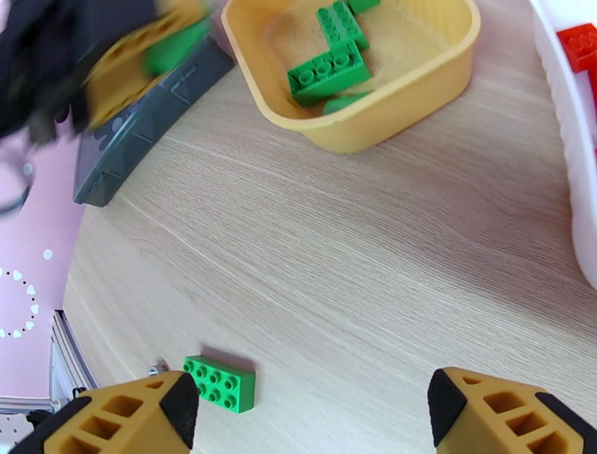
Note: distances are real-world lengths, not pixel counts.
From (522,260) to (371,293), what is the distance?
0.101 m

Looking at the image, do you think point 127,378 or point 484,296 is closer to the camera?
point 484,296

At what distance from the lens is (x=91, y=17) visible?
0.065 metres

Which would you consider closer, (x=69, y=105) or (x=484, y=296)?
(x=69, y=105)

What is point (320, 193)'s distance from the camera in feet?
0.753

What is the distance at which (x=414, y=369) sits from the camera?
6.87 inches

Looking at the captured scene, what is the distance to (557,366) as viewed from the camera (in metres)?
0.129

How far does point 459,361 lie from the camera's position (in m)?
0.163

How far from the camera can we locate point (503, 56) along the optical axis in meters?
0.178

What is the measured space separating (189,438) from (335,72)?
24.7cm

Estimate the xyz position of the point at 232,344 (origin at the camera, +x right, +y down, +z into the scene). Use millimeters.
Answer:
(-62, 89, 240)

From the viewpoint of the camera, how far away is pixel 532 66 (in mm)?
165

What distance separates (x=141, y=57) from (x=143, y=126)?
20.8 cm

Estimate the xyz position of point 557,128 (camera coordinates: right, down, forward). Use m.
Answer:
(0.175, -0.075, 0.153)

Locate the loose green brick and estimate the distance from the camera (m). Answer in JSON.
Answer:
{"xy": [220, 383], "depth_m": 0.215}

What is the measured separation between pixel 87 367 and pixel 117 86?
0.480 m

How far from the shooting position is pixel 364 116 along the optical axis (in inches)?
6.55

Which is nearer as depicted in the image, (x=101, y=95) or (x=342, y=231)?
(x=101, y=95)
